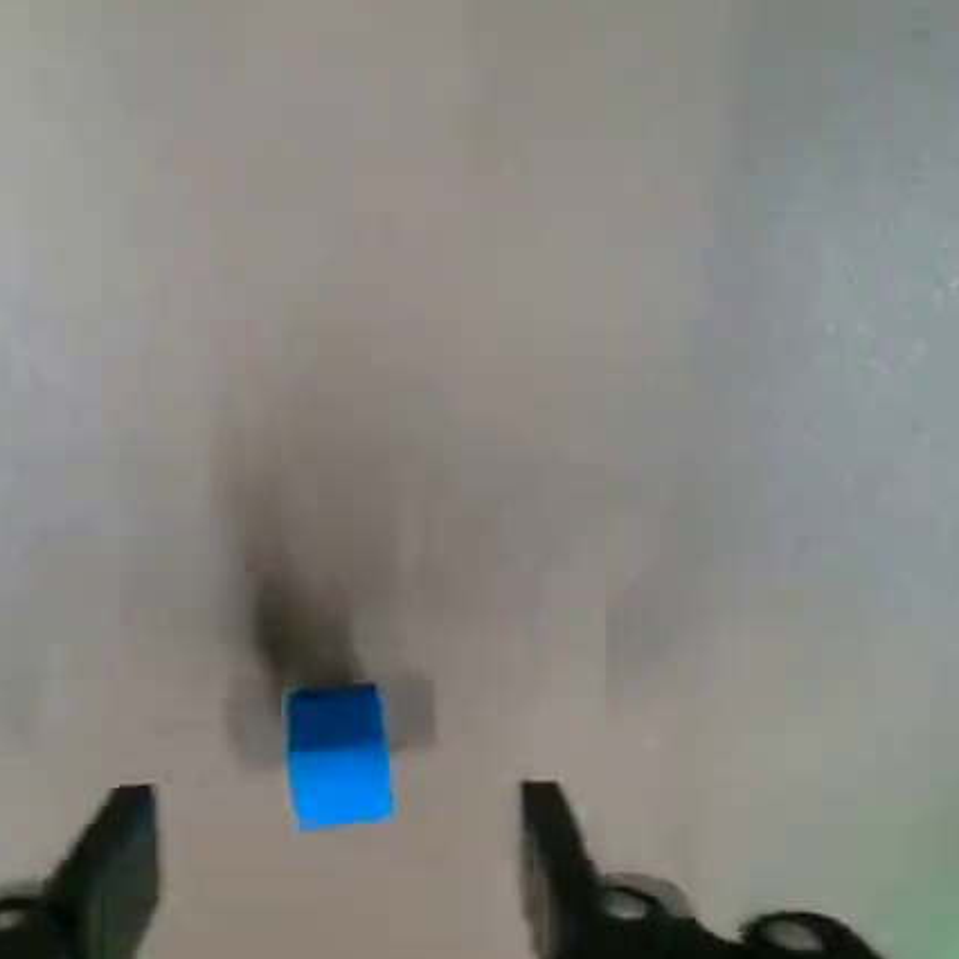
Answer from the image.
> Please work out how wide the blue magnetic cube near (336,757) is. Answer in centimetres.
Around 1.9cm, I'd say.
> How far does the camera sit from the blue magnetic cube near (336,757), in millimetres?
Around 164mm.
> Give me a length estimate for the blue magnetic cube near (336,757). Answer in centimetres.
Approximately 2.7cm.
